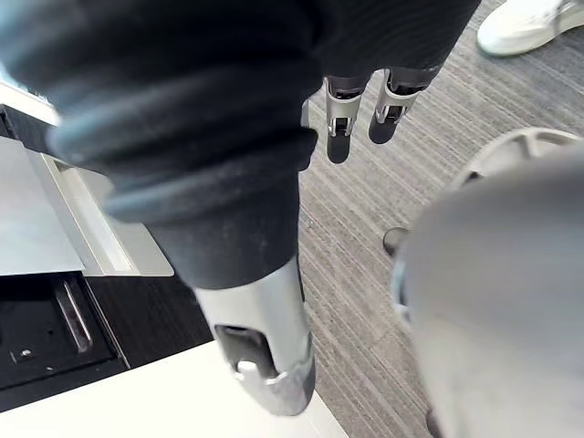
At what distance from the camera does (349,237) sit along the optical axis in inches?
26.56

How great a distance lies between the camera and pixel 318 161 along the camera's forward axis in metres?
0.741

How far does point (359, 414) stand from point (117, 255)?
23.54 inches

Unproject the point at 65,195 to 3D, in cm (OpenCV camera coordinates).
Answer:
(-40.0, -6.3, 50.3)

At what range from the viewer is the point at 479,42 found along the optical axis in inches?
24.51

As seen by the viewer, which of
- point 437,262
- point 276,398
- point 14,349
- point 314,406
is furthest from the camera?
point 314,406

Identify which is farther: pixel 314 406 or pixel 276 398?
pixel 314 406

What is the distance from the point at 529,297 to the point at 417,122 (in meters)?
0.657

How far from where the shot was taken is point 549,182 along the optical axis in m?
0.111

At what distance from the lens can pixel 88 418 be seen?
0.281 metres

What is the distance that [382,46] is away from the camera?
7.2 centimetres

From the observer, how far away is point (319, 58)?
62mm

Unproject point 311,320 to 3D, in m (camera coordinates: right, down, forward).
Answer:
(0.065, 0.222, 0.675)

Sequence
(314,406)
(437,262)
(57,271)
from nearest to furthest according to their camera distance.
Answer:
(437,262)
(57,271)
(314,406)

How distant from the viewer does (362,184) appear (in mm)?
685

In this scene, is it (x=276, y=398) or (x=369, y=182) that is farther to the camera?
(x=369, y=182)

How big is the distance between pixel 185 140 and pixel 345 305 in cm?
65.7

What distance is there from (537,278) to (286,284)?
0.352 ft

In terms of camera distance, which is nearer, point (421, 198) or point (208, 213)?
point (208, 213)

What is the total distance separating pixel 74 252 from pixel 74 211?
0.107m

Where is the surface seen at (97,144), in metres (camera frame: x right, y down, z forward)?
(-0.032, -0.015, 0.047)

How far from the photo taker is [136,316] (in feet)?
1.404

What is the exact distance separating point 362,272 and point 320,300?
0.402 feet
